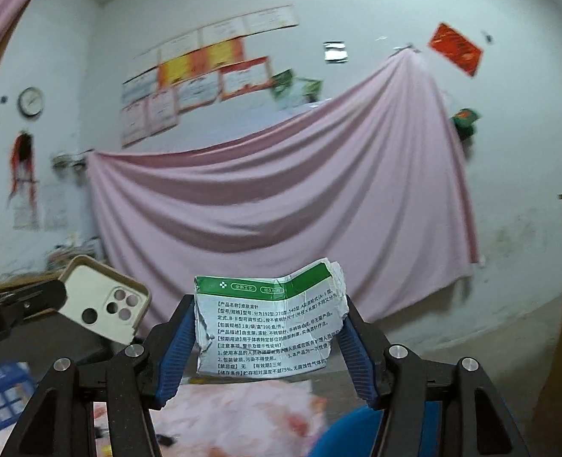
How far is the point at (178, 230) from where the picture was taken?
Looks like 1142 mm.
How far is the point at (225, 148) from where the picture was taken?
Looks like 1115 mm.
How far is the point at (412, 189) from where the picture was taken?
Looks like 1006 mm.
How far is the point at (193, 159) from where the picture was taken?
Looks like 1133 mm.
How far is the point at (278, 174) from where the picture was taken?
Looks like 1094 mm.
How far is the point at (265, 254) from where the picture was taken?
Looks like 1109 mm.
